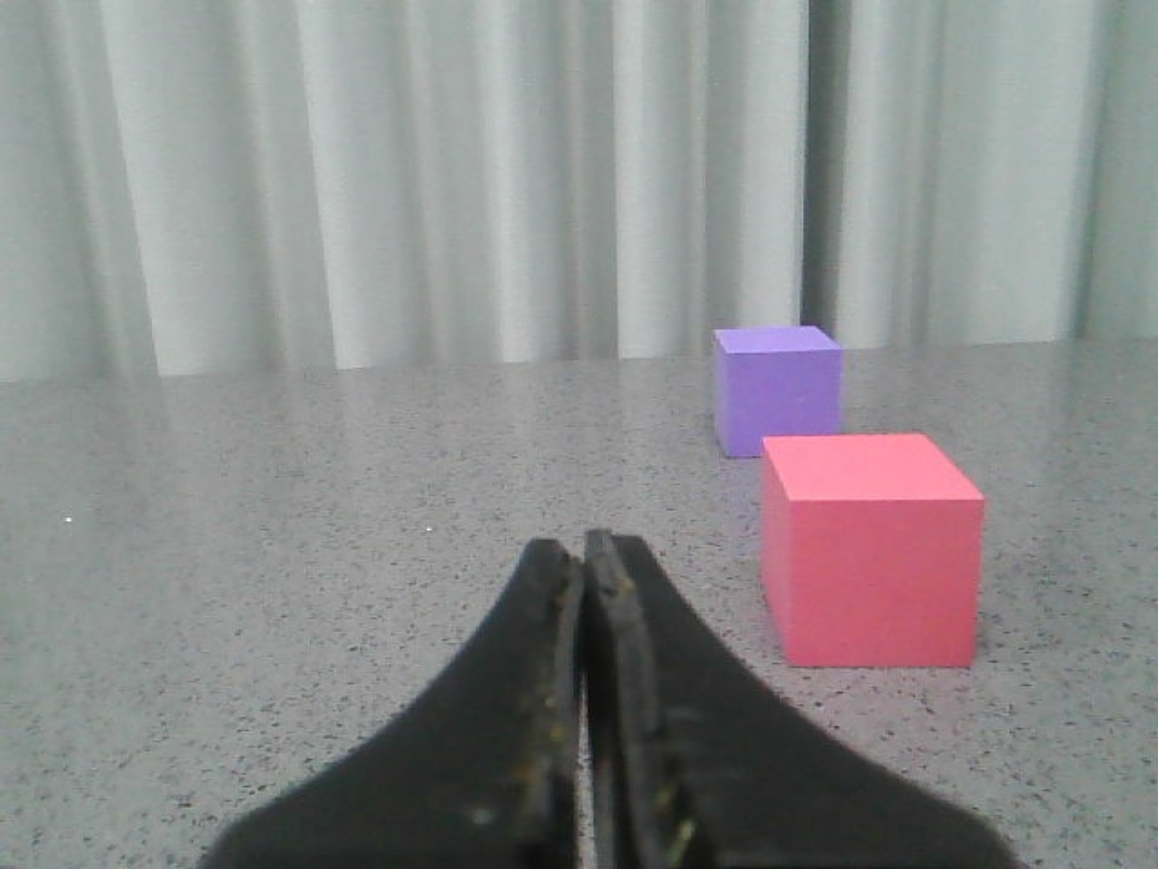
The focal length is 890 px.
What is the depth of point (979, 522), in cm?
27.7
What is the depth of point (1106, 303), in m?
0.740
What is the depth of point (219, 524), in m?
0.433
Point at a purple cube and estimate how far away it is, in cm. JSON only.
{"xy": [778, 372], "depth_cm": 47.3}
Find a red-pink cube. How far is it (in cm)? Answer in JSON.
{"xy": [871, 560], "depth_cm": 28.4}
